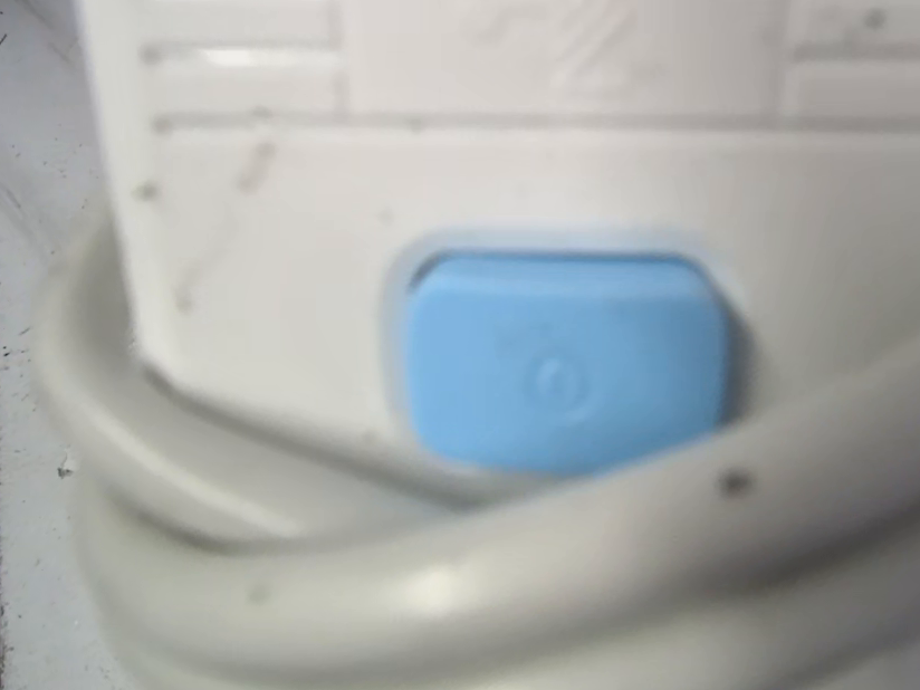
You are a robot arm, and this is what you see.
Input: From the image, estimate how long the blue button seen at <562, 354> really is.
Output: 2.2 cm
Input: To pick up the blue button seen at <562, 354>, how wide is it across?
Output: 1.4 cm
